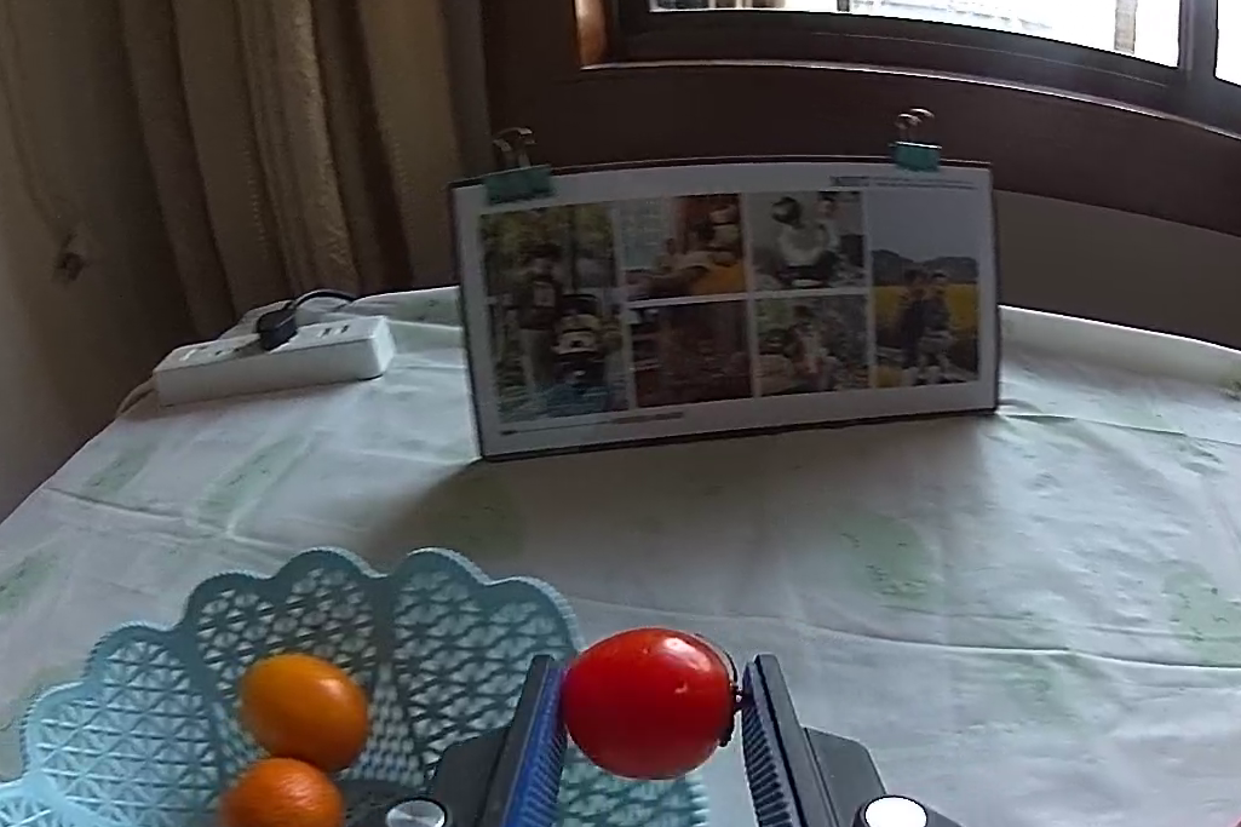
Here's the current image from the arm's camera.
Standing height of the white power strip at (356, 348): 0.026 m
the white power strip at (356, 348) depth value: 0.466 m
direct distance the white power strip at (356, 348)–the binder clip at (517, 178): 0.191 m
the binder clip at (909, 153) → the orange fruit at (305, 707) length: 0.378 m
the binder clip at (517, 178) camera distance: 0.340 m
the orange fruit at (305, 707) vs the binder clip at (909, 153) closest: the orange fruit
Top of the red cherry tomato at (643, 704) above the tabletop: 0.121 m
